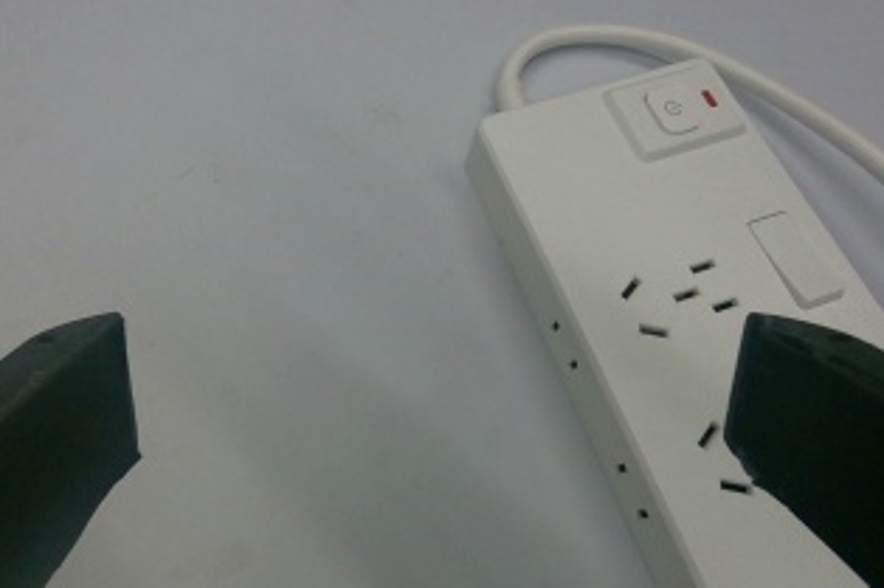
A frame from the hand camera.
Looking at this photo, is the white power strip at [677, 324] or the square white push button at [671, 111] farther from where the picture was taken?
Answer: The square white push button lies farther out.
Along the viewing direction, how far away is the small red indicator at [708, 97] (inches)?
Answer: Somewhere near 7.7 inches.
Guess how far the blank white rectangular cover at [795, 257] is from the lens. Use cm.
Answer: The camera is 17.4 centimeters from the blank white rectangular cover at [795, 257].
